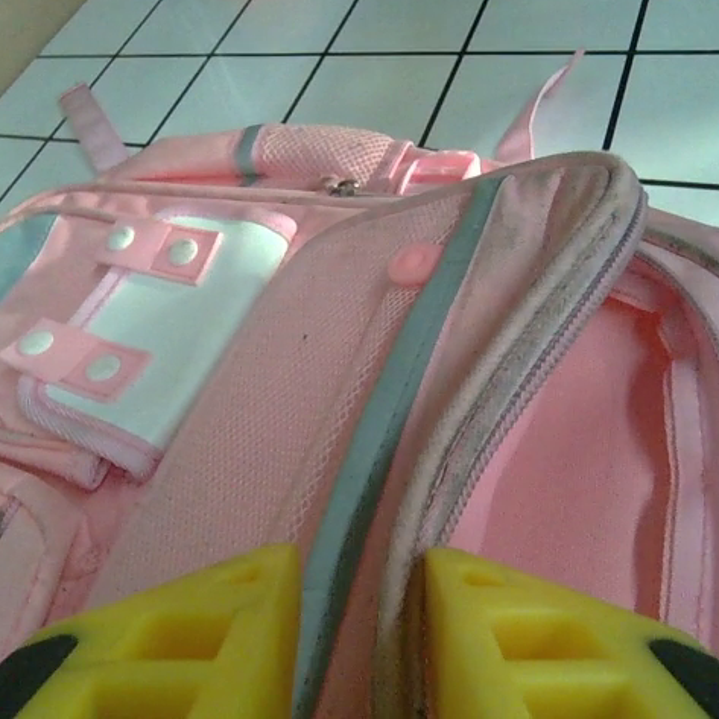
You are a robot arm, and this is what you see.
Determine how far the end effector tips are from the large soft pink backpack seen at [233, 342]. Answer in a sentence.
Answer:
Right now, the large soft pink backpack is 120 millimeters from the gripper tips.
